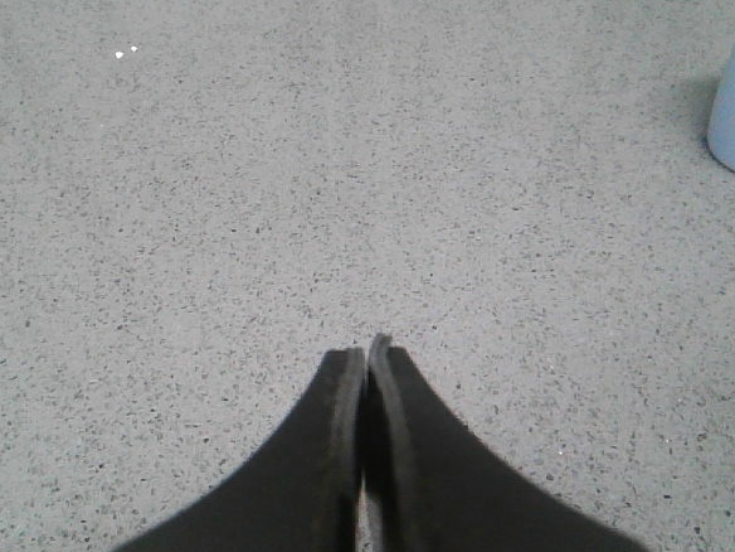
Q1. Please compare pixel (271, 9) and pixel (302, 427) and say which is nearer to the camera.
A1. The nearer one is pixel (302, 427).

Q2. Please report the distance between the lens and pixel (647, 456). In mm, please.
A2. 281 millimetres, roughly.

Q3. In the actual world, pixel (302, 427) is how far from pixel (449, 9) in mm?
A3. Close to 453 millimetres.

